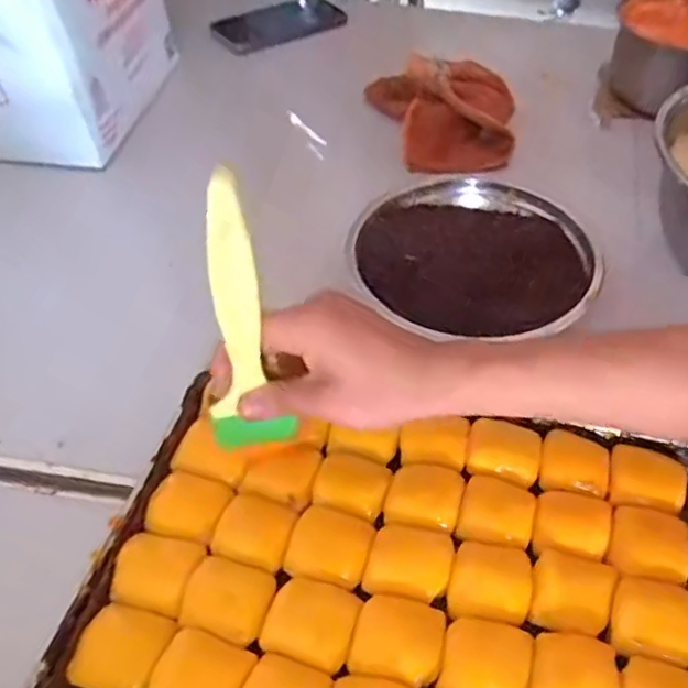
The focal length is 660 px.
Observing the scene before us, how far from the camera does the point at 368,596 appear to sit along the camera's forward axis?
1.259 ft

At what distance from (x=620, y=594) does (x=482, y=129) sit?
50.9 centimetres

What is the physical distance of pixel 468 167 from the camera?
0.711m

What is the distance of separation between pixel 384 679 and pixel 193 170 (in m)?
0.987

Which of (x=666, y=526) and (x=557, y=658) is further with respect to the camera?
(x=666, y=526)

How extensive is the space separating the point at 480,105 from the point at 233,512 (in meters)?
0.521

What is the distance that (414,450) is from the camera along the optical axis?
1.481 feet

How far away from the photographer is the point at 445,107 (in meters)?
0.723

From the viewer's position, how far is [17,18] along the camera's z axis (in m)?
0.643

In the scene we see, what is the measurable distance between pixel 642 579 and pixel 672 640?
0.039m

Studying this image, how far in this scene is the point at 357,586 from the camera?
1.275ft

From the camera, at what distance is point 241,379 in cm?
38.1

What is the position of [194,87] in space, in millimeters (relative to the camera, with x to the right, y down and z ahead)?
(-223, -388, 1113)

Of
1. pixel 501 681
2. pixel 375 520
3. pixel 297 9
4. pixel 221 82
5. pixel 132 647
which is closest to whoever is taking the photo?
pixel 501 681

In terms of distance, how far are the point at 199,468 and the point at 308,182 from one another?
859 millimetres

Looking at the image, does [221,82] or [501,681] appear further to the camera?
[221,82]

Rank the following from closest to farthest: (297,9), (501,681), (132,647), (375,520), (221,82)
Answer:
(501,681)
(132,647)
(375,520)
(297,9)
(221,82)

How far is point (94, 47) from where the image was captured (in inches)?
27.45

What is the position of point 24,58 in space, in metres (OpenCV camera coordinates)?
(-0.280, -0.249, 0.669)

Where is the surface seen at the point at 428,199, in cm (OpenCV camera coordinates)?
(8.2, -13.4, 63.7)

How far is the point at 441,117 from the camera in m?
0.725

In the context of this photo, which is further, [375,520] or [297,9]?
[297,9]

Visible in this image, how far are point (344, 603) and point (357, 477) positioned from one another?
8.8 centimetres
